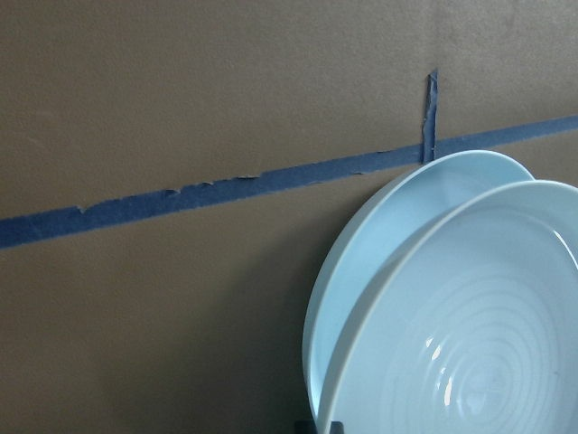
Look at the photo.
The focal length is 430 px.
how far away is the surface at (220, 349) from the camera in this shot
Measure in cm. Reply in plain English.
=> It's 18.9 cm away.
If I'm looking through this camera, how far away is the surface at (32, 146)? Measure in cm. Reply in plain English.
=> Close to 13.8 cm.
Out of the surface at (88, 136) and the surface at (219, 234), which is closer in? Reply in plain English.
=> The surface at (88, 136), it seems.
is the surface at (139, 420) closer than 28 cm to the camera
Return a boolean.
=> true
